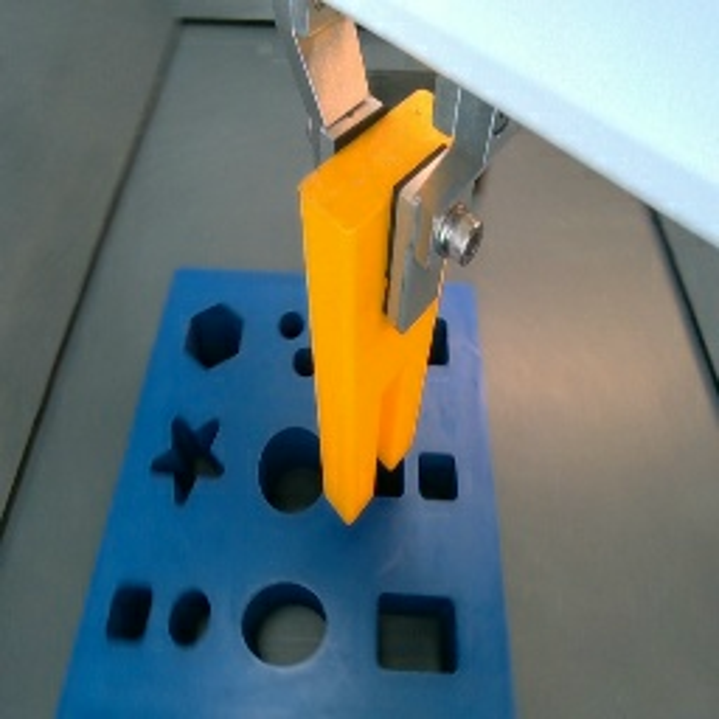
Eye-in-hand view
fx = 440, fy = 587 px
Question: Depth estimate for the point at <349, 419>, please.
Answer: about 6.7 in

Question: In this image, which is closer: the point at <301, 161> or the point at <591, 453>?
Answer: the point at <591, 453>

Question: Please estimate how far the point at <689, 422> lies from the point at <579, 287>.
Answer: about 4.6 in

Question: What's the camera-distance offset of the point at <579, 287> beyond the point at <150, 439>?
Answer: about 4.6 in

